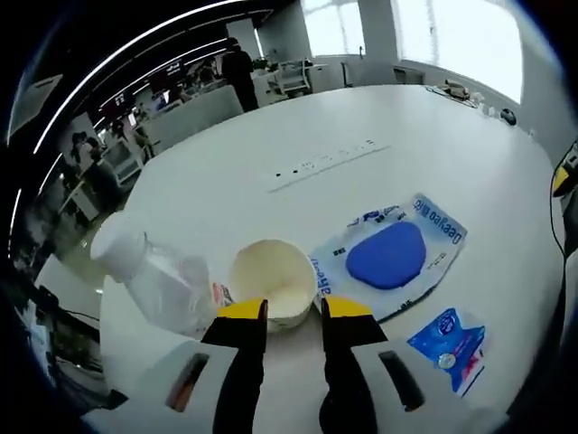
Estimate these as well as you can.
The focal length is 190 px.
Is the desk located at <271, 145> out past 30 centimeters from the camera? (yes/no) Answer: yes
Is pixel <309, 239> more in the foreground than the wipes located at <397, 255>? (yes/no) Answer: no
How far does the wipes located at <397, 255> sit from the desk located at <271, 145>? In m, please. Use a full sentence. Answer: The segment joining the desk located at <271, 145> and the wipes located at <397, 255> has a length of 0.387 meters.
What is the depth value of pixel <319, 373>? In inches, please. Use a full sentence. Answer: In this image, the depth of pixel <319, 373> is roughly 5.4 inches.
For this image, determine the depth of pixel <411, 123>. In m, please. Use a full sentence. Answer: Along the camera's viewing axis, pixel <411, 123> is 0.455 meters out.
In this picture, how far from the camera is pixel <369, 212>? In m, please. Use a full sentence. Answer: Pixel <369, 212> has a depth from the camera of 0.262 meters.
